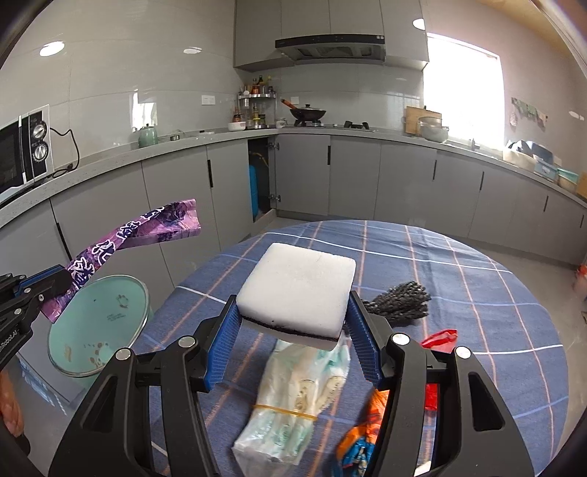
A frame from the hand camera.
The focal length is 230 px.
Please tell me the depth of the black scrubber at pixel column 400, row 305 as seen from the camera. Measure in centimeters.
Approximately 21.9 cm.

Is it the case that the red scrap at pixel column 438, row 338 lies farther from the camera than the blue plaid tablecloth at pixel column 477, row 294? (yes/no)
No.

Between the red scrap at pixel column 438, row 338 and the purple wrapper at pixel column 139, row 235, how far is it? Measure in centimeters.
Approximately 28.6 cm.

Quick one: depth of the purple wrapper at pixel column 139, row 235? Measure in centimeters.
Approximately 17.4 cm.

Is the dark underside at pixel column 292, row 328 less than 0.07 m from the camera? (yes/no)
No.

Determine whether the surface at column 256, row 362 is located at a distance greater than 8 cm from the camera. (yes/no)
Yes.

